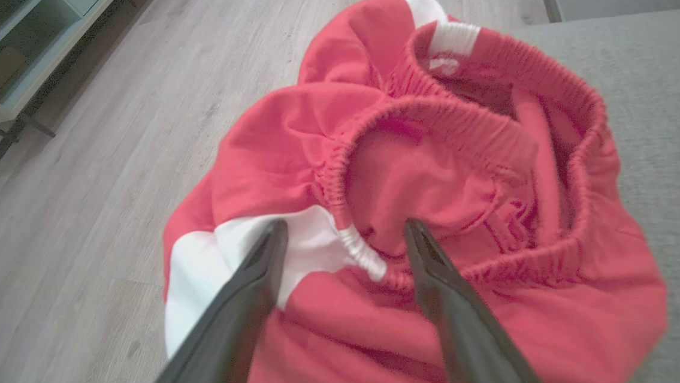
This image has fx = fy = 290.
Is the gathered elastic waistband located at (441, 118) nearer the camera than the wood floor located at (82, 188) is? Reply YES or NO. YES
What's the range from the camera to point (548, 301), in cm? 8.7 centimetres.
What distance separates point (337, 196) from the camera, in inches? Depth: 3.3 inches.
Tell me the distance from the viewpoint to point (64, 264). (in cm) Depth: 83.4 centimetres.
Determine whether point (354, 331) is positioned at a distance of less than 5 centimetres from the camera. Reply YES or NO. NO
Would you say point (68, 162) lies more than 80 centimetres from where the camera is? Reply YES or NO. YES
